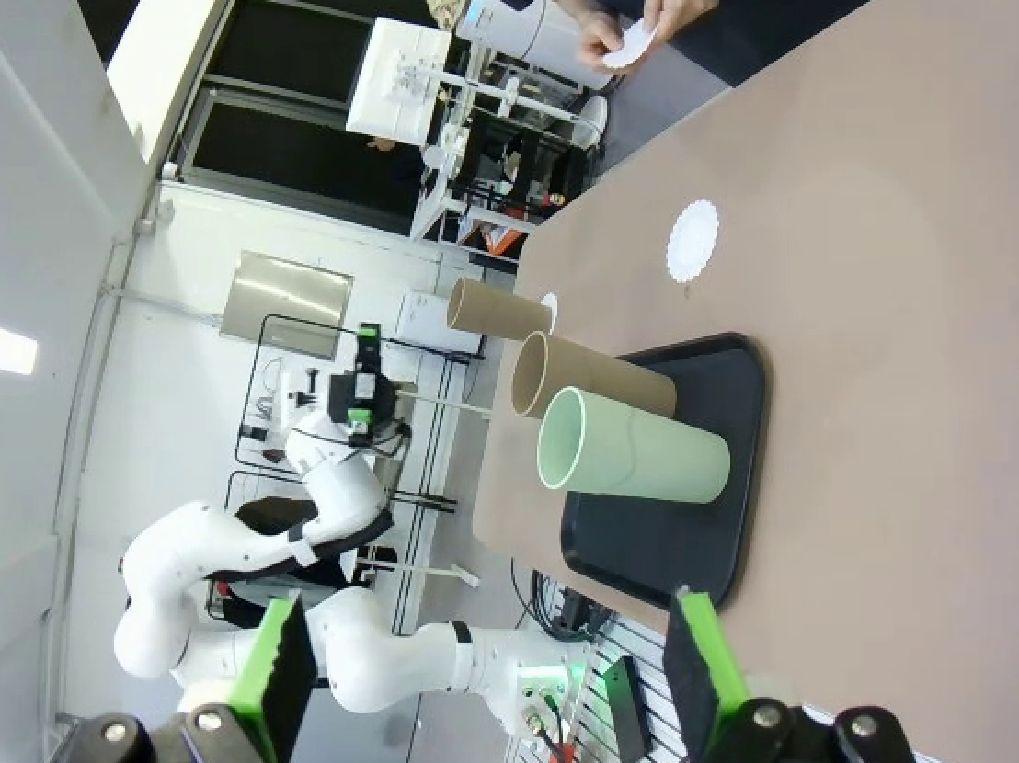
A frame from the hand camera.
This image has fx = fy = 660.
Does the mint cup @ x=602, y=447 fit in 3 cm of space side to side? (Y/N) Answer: N
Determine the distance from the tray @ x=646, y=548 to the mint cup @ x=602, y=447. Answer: ~21.0 cm
